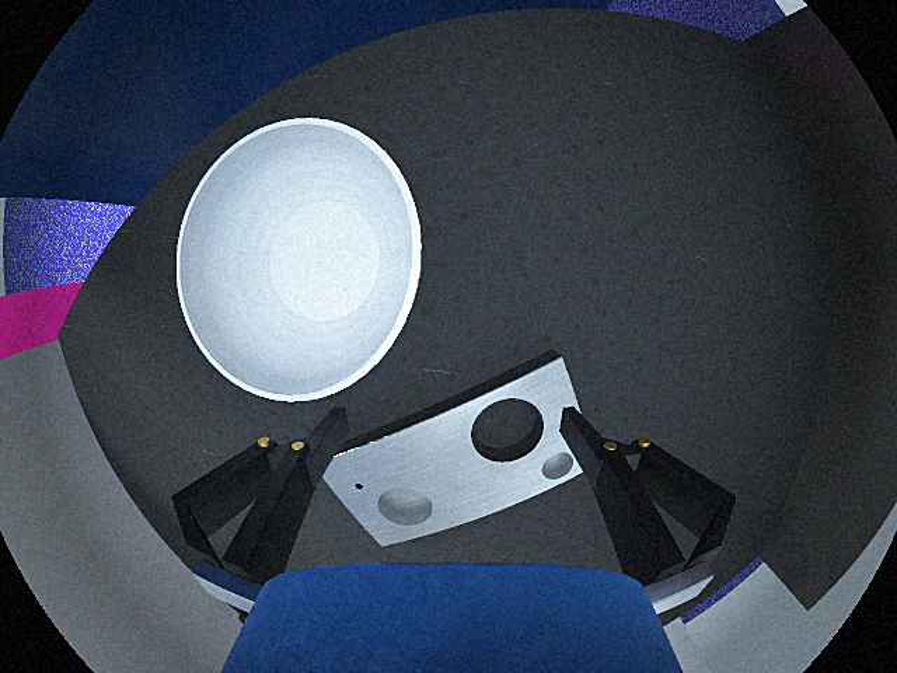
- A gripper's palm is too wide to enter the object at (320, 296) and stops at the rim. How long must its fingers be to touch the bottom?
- 52 mm
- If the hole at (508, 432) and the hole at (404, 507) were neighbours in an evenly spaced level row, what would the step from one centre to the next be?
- 85 mm
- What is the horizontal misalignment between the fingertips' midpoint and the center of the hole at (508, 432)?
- 39 mm
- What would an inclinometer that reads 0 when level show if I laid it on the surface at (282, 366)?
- 74 degrees
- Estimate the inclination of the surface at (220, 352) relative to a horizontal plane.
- 87 degrees
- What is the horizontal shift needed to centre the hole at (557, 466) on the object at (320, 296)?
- 185 mm
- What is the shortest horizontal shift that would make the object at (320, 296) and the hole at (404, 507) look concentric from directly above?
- 158 mm
